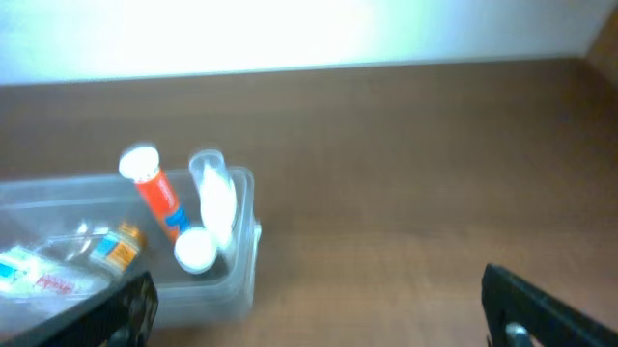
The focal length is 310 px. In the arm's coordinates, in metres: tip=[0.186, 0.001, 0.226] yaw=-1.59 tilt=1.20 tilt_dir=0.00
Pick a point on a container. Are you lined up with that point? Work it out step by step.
Container: pixel (45, 206)
Going straight down, the gripper lands: below the picture
Offset right in the picture ≈ -0.309 m
Offset up in the picture ≈ 0.175 m
Picture right, in the arm's axes = (cos(yaw), sin(yaw)) = (cos(-1.59), sin(-1.59)) = (-0.019, -1.000)
Picture up, in the arm's axes = (-sin(yaw), cos(yaw)) = (1.000, -0.019)
Move = offset right × picture right + offset up × picture up = -0.309 × (-0.019, -1.000) + 0.175 × (1.000, -0.019) = (0.181, 0.306) m
Target = tip + move = (0.186, 0.001) + (0.181, 0.306) = (0.367, 0.307) m
Distance to move = √(0.181² + 0.306²) = 0.356 m
Lined up (within 0.02 m)? 0.356 ≥ 0.02, so no
